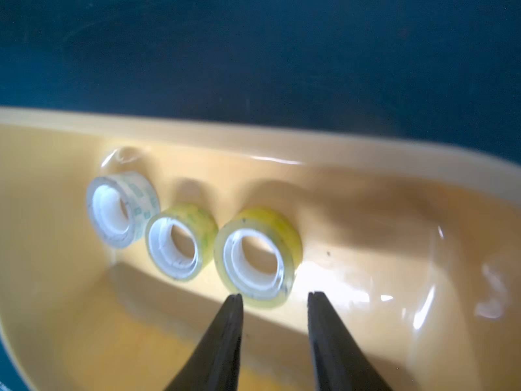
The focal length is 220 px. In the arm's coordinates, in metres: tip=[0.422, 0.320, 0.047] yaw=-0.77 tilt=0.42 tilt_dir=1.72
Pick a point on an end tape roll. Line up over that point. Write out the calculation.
End tape roll: at (265, 289)
Where the gripper would land: (279, 295)
Gap right in the picture ≈ -0.009 m
Gap up in the picture ≈ -0.001 m
Picture right, in the arm's axes = (cos(yaw), sin(yaw)) = (cos(-0.77), sin(-0.77)) = (0.718, -0.696)
Picture up, in the arm's axes = (-sin(yaw), cos(yaw)) = (0.696, 0.718)
Move = gap right * picture right + gap up * picture up = -0.009 * (0.718, -0.696) + (-0.001) * (0.696, 0.718) = (-0.007, 0.006) m
Goal = tip + move = (0.422, 0.320) + (-0.007, 0.006) = (0.415, 0.326) m
Length of the move = sqrt((-0.007)^2 + 0.006^2) = 0.009 m
Lined up before the move (within 0.02 m)? 0.009 < 0.02, so yes
